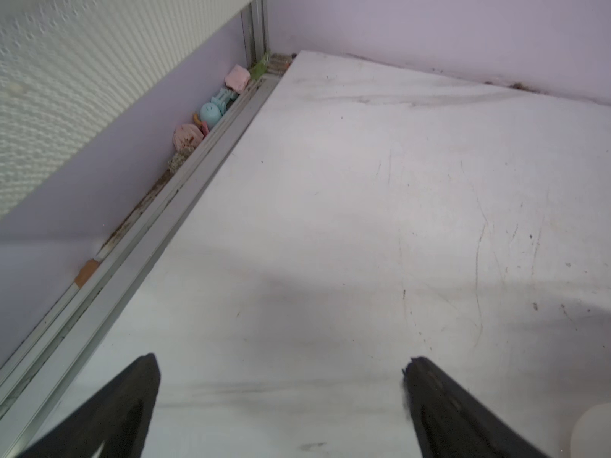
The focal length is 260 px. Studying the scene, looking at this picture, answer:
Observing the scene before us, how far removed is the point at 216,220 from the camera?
0.24 meters

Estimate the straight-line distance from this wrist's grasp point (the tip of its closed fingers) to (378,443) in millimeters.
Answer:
113

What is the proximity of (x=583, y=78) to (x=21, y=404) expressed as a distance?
629mm

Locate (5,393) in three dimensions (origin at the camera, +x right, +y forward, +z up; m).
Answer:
(-0.230, 0.180, -0.118)

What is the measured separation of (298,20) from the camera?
0.38 metres

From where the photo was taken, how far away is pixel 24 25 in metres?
0.07

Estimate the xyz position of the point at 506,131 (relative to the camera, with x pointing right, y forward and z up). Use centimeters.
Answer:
(22.8, 31.2, 10.4)

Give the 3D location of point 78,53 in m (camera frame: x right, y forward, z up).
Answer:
(-0.083, 0.087, 0.060)

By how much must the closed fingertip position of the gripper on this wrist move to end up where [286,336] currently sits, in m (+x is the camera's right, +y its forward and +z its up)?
(-0.007, 0.096, -0.026)

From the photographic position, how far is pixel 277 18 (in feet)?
1.29

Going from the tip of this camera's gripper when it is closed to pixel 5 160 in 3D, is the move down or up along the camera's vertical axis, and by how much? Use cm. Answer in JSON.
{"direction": "up", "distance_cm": 7.1}

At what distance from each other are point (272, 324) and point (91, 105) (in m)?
0.16

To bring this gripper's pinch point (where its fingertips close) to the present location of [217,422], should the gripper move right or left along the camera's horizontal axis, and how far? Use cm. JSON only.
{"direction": "left", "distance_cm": 5.0}

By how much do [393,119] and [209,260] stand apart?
0.864 ft

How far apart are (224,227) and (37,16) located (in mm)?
175

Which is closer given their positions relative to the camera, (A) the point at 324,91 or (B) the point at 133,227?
(B) the point at 133,227

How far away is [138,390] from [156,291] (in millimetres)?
143

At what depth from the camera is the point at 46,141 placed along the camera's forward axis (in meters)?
0.09

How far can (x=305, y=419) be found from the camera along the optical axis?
6.59 inches

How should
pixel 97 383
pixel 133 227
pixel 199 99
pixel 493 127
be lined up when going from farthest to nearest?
pixel 199 99
pixel 493 127
pixel 133 227
pixel 97 383

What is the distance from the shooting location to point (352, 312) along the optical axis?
203 mm

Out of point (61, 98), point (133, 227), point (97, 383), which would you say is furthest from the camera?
point (133, 227)

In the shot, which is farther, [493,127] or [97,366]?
[493,127]

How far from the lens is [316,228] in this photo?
0.787 ft

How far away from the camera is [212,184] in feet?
0.87

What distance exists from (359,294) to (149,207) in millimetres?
230
